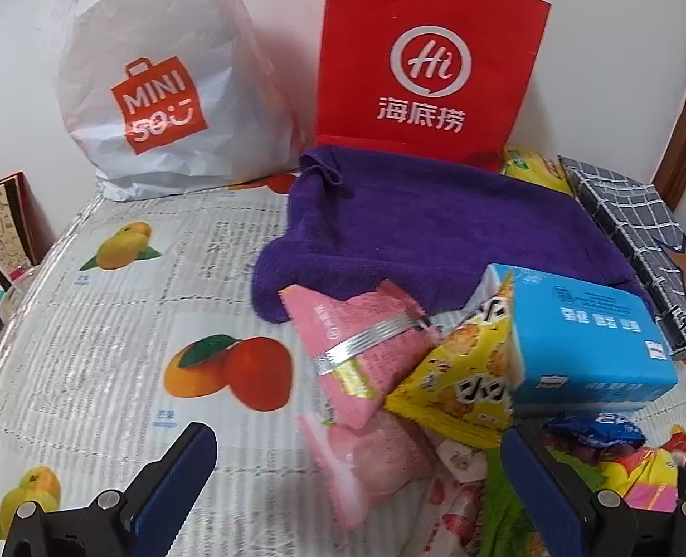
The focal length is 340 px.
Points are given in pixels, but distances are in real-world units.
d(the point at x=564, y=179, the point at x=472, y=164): 177 millimetres
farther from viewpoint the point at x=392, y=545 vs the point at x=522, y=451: The point at x=392, y=545
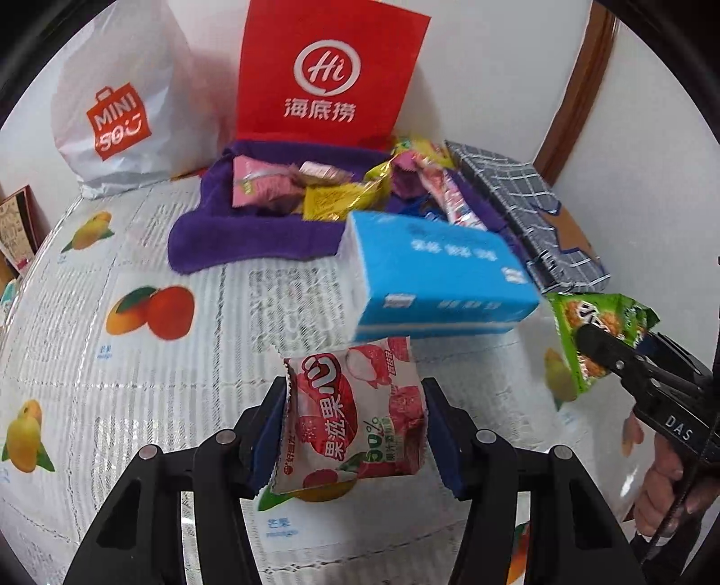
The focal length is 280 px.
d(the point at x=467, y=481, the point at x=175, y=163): 423 millimetres
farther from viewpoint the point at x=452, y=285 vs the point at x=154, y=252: The point at x=154, y=252
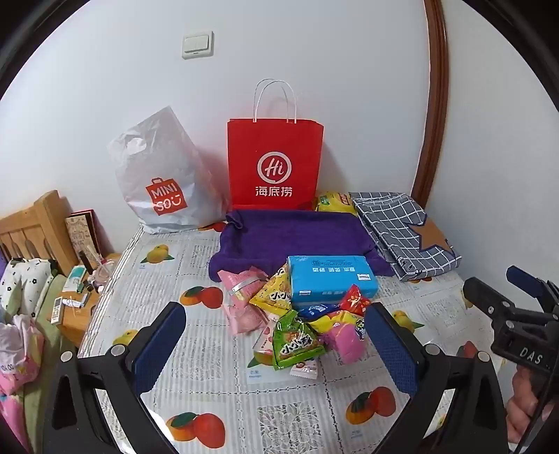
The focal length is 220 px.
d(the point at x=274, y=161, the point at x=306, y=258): 264 millimetres
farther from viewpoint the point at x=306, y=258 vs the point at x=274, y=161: The point at x=274, y=161
